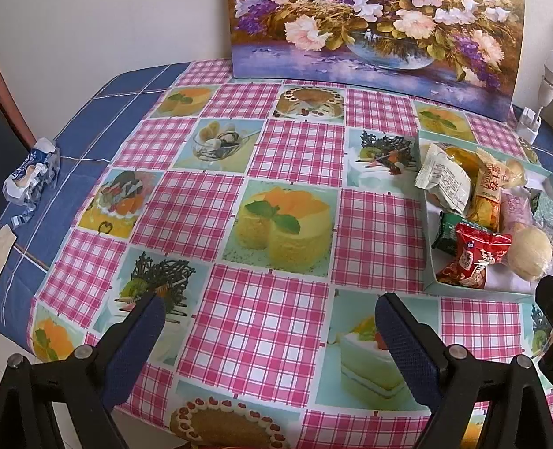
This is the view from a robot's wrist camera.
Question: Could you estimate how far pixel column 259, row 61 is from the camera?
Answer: 47.1 centimeters

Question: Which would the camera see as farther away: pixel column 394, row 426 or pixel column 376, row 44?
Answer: pixel column 376, row 44

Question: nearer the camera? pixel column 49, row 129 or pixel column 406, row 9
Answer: pixel column 406, row 9

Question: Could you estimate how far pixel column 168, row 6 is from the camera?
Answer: 47.5 centimeters

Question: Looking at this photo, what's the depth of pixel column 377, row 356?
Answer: 21.7 centimeters

